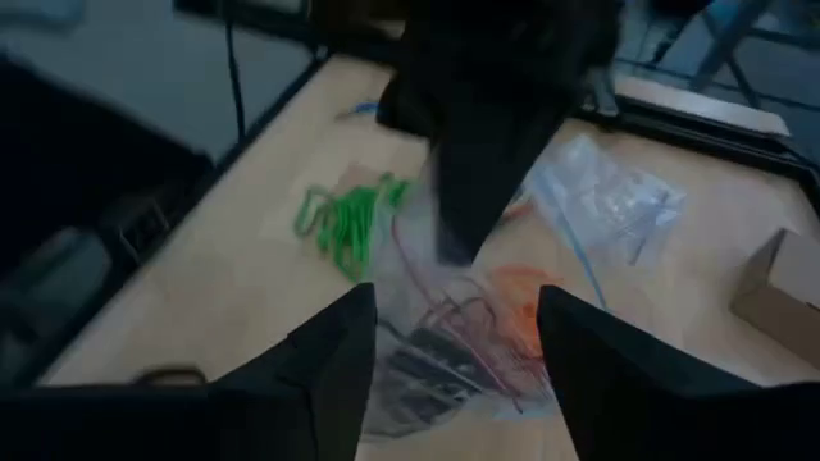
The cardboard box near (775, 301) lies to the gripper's right.
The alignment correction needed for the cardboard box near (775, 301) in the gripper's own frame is 33.5 centimetres right and 14.5 centimetres down.
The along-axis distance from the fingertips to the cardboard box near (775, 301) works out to 24.9 centimetres.
